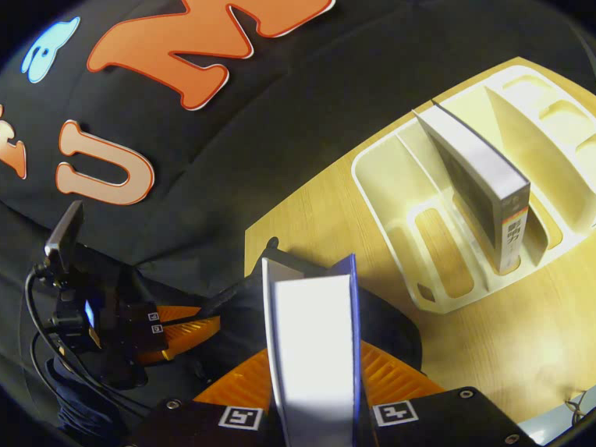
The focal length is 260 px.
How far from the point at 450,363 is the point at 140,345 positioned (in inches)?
16.09

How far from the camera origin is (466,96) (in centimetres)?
23.7

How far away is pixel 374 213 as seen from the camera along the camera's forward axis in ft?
1.004

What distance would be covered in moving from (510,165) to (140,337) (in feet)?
1.240

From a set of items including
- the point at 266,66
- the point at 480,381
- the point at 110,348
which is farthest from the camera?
the point at 266,66

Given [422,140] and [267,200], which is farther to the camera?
[267,200]

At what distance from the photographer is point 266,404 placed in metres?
0.075

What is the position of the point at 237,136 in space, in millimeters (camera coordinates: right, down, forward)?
(-135, -219, 519)

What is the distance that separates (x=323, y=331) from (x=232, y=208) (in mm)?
703

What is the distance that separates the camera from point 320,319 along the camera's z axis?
9.8cm

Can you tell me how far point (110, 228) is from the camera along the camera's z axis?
0.692 metres

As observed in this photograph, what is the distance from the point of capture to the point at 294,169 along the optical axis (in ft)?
2.170

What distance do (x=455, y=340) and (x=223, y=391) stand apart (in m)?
0.349

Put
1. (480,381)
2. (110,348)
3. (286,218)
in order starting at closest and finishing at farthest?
(110,348) < (480,381) < (286,218)

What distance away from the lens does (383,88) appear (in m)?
0.457

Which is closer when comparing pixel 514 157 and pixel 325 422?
pixel 325 422

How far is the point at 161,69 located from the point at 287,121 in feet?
0.981

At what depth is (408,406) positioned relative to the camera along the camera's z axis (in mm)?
58

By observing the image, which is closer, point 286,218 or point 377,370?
point 377,370

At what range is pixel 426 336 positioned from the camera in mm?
316

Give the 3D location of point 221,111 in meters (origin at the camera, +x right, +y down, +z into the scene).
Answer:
(-0.156, -0.257, 0.445)

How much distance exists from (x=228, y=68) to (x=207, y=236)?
0.662m

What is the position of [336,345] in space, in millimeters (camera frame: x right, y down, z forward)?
(16, 58, 93)
